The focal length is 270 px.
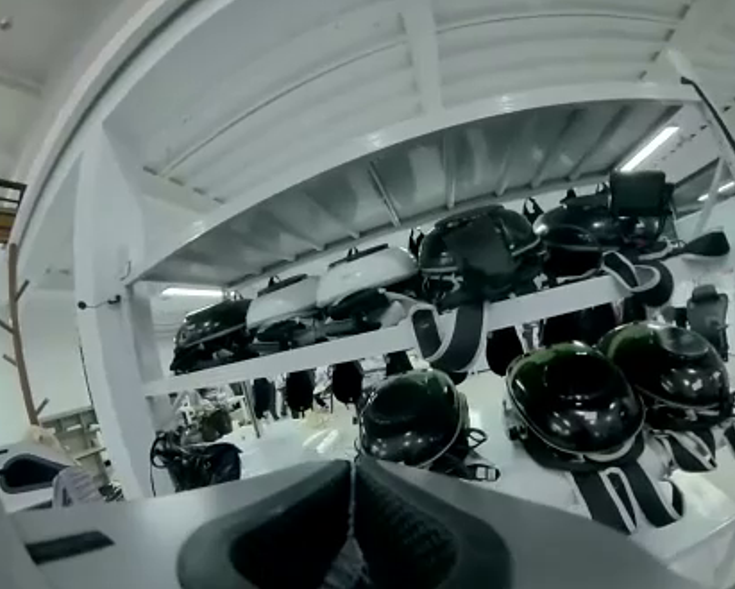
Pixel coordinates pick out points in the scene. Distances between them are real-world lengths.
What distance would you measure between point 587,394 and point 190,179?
8.640 ft

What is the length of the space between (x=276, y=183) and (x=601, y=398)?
36.72 inches

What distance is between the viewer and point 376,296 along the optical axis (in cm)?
58.4

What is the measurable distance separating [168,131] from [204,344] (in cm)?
153.7

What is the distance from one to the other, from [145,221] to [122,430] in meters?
0.919

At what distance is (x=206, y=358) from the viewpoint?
30.39 inches

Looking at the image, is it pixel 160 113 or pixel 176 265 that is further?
pixel 160 113

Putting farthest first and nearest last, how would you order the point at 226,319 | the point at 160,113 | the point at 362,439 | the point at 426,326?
the point at 160,113, the point at 226,319, the point at 362,439, the point at 426,326

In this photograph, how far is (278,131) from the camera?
1.743 meters

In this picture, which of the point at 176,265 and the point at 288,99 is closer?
the point at 176,265

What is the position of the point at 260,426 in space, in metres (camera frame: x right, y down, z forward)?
(-0.586, 0.712, 1.293)

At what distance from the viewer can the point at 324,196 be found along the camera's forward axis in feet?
2.515

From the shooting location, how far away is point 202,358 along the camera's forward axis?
0.766m

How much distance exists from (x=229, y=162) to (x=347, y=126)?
0.928 metres

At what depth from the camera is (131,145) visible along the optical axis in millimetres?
1004

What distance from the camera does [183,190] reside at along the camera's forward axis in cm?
188.7

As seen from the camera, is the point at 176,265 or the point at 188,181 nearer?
the point at 176,265

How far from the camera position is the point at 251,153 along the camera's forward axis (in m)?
1.865

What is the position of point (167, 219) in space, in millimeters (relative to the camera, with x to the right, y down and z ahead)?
(-1472, -596, 1715)

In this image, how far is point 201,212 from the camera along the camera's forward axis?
204.1cm

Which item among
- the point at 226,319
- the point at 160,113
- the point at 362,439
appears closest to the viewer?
the point at 362,439

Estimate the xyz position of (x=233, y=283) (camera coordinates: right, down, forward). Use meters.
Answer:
(-0.734, -0.071, 1.391)

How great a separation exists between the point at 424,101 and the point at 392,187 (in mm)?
1334
